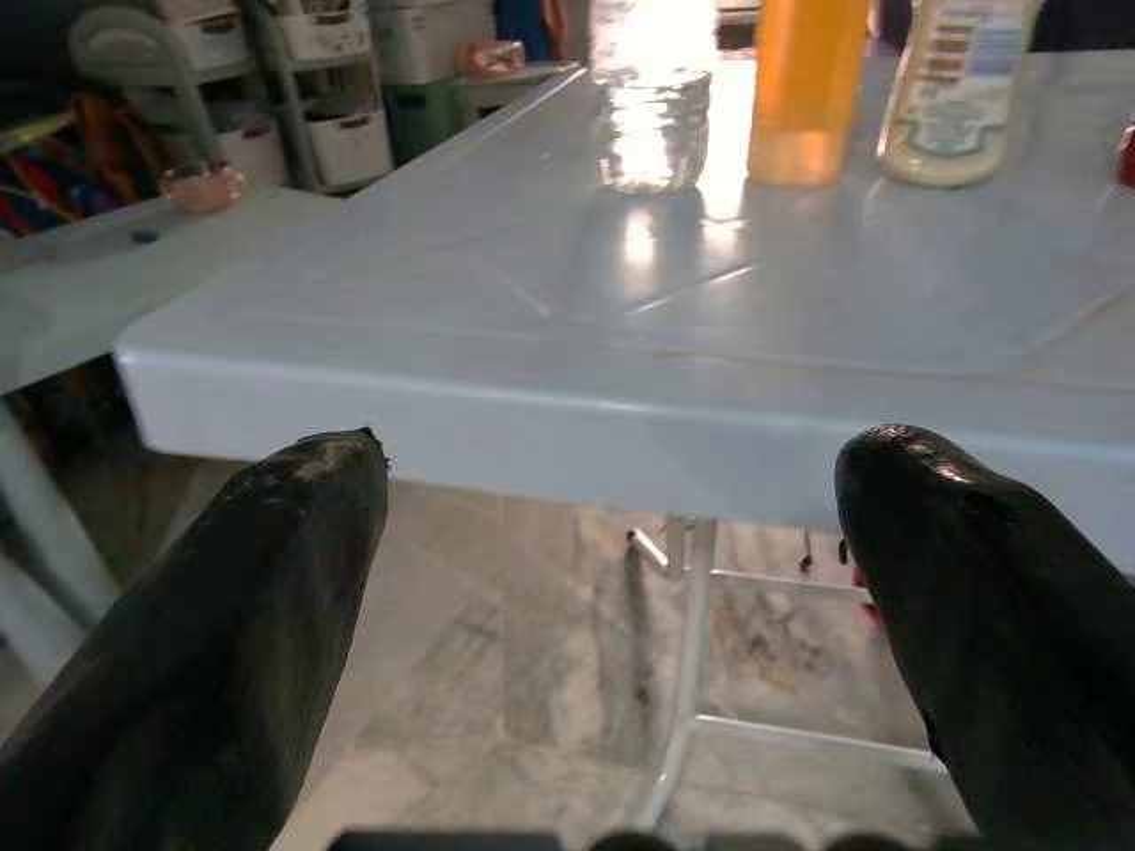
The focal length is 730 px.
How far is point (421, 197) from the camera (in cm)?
40.5
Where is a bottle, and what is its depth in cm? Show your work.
Location: (809, 39)
Edges: (757, 87), (854, 94)
Size in the image = sqrt((854 - 757)**2 + (94 - 87)**2) = 97 px
Actual size ~ 4.9 cm
Depth = focal length * actual size / size in the image = 730 * 4.9 / 97 = 36.9 cm
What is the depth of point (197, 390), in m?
0.25
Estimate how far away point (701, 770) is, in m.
0.90
